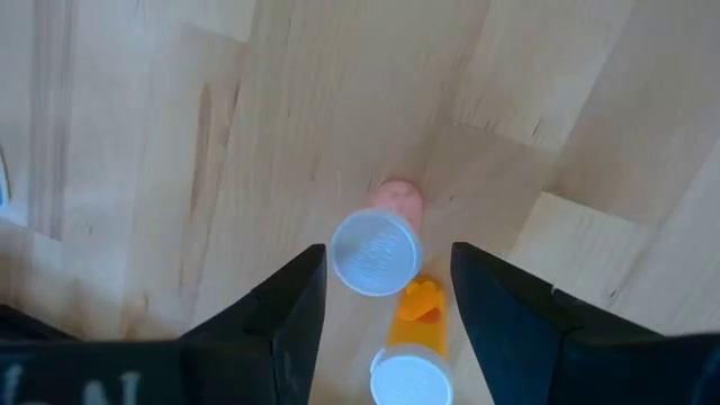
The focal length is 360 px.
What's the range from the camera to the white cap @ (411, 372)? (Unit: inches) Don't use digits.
Four inches

